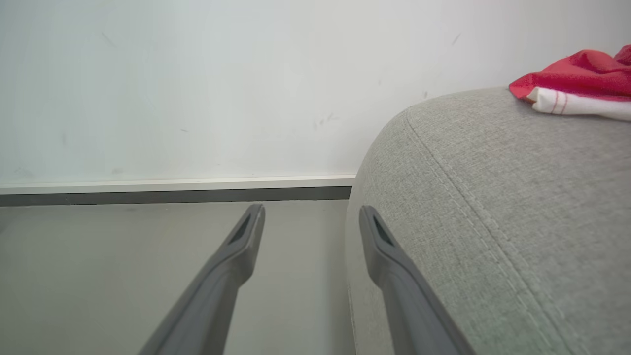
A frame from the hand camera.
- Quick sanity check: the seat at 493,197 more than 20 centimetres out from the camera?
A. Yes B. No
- B. No
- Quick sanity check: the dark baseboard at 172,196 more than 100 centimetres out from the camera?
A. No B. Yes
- A. No
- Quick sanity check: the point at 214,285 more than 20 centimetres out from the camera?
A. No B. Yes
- A. No
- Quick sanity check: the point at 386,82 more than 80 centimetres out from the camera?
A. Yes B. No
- B. No
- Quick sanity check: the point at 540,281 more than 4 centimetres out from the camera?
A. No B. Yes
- B. Yes
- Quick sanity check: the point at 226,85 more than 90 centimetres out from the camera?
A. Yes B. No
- B. No
